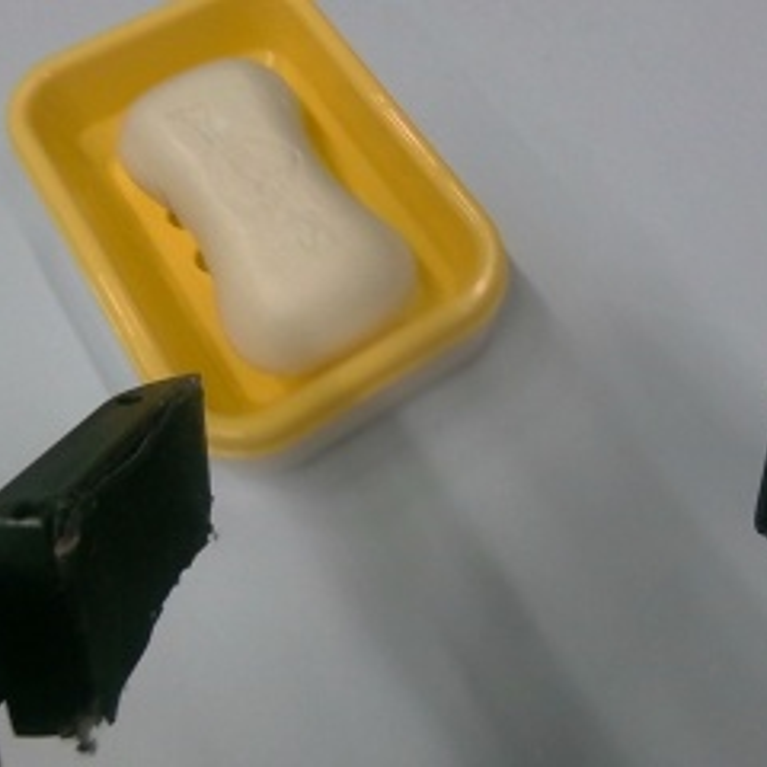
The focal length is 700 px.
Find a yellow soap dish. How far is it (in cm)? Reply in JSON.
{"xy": [276, 413], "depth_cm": 15.6}
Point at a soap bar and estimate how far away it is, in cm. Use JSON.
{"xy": [308, 263], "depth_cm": 16.4}
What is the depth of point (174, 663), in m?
0.173
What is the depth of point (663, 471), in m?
0.193
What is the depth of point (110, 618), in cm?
6.9
